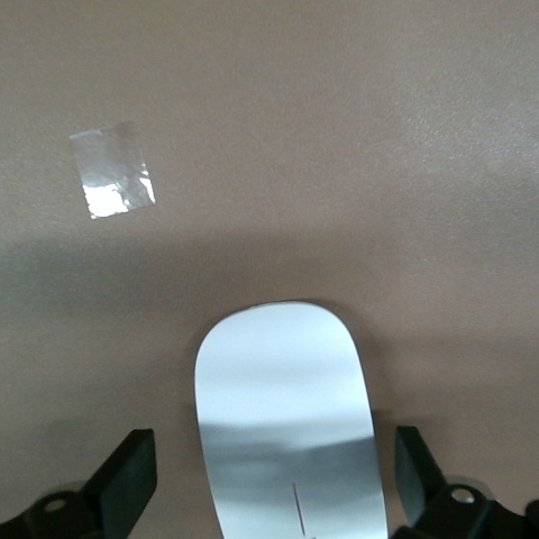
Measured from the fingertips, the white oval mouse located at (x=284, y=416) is 2.1 centimeters away.
